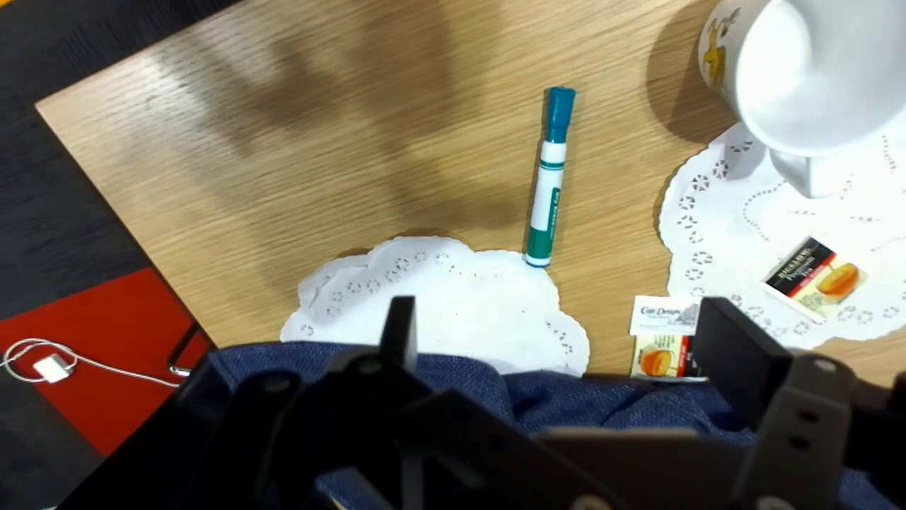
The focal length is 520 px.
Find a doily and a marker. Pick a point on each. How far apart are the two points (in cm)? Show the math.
Doily: pixel (460, 297), depth: about 42.9 cm
Marker: pixel (547, 185), depth: about 36.1 cm
Gap in the image plane: about 10.3 cm
Depth gap = 42.9 - 36.1 = 6.8 cm
Distance = sqrt(gap in the image plane^2 + depth gap^2) = sqrt(10.3^2 + 6.8^2) = 12.3 cm
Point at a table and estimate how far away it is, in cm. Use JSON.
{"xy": [248, 213], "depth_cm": 40.1}
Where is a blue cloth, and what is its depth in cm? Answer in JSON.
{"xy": [601, 399], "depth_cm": 45.0}
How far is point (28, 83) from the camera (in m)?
1.060
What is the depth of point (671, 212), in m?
0.381
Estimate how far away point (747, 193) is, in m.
0.374
